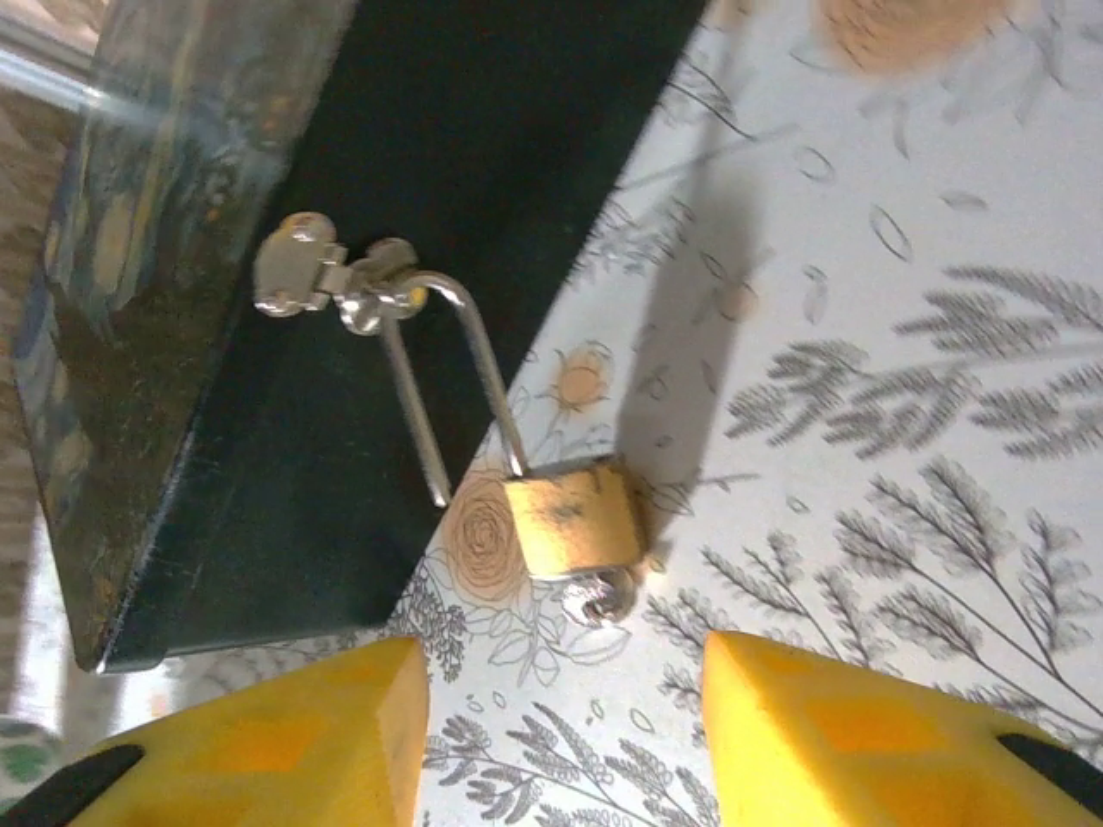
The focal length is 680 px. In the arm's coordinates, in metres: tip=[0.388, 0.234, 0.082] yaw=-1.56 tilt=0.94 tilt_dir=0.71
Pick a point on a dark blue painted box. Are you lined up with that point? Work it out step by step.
Dark blue painted box: at (190, 345)
Going straight down, the gripper lands at: (770, 631)
Error right in the picture ≈ -0.088 m
Error up in the picture ≈ 0.063 m
Picture right, in the arm's axes = (cos(yaw), sin(yaw)) = (cos(-1.56), sin(-1.56)) = (0.011, -1.000)
Picture up, in the arm's axes = (-sin(yaw), cos(yaw)) = (1.000, 0.011)
Move = error right · picture right + error up · picture up = -0.088 · (0.011, -1.000) + 0.063 · (1.000, 0.011) = (0.062, 0.089) m
Target = tip + move = (0.388, 0.234) + (0.062, 0.089) = (0.450, 0.323) m
Length of the move = √(0.062² + 0.089²) = 0.108 m
Lined up (within 0.02 m)? 0.108 ≥ 0.02, so no
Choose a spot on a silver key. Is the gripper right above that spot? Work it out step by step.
Silver key: at (604, 598)
Going straight down, the gripper lands at: (770, 631)
Error right in the picture ≈ -0.041 m
Error up in the picture ≈ 0.006 m
Picture right, in the arm's axes = (cos(yaw), sin(yaw)) = (cos(-1.56), sin(-1.56)) = (0.011, -1.000)
Picture up, in the arm's axes = (-sin(yaw), cos(yaw)) = (1.000, 0.011)
Move = error right · picture right + error up · picture up = -0.041 · (0.011, -1.000) + 0.006 · (1.000, 0.011) = (0.006, 0.041) m
Target = tip + move = (0.388, 0.234) + (0.006, 0.041) = (0.394, 0.275) m
Length of the move = √(0.006² + 0.041²) = 0.041 m
Lined up (within 0.02 m)? 0.041 ≥ 0.02, so no
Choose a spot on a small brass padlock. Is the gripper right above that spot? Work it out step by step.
Small brass padlock: at (574, 517)
Going straight down, the gripper lands at: (770, 631)
Error right in the picture ≈ -0.037 m
Error up in the picture ≈ 0.025 m
Picture right, in the arm's axes = (cos(yaw), sin(yaw)) = (cos(-1.56), sin(-1.56)) = (0.011, -1.000)
Picture up, in the arm's axes = (-sin(yaw), cos(yaw)) = (1.000, 0.011)
Move = error right · picture right + error up · picture up = -0.037 · (0.011, -1.000) + 0.025 · (1.000, 0.011) = (0.025, 0.037) m
Target = tip + move = (0.388, 0.234) + (0.025, 0.037) = (0.413, 0.271) m
Length of the move = √(0.025² + 0.037²) = 0.045 m
Lined up (within 0.02 m)? 0.045 ≥ 0.02, so no
